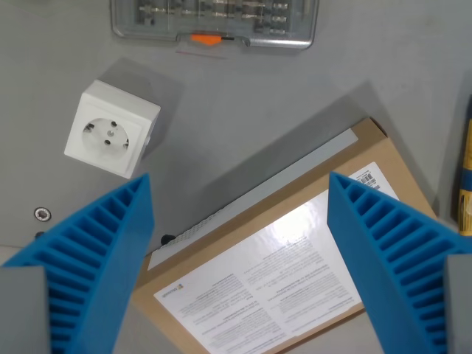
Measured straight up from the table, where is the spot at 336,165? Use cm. It's 5.4 centimeters up.
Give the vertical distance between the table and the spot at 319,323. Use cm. It's 6.2 centimeters up.
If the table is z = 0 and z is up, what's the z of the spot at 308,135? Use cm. Its height is 0.0 centimeters.
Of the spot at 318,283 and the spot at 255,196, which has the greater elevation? It's the spot at 318,283.
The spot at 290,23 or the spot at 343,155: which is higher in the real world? It's the spot at 343,155.
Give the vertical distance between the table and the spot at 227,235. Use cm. Its height is 6.0 centimeters.
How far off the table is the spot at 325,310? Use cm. Its height is 6.2 centimeters.
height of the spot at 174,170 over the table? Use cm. Its height is 0.0 centimeters.
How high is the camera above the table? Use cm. It's 41.5 centimeters up.
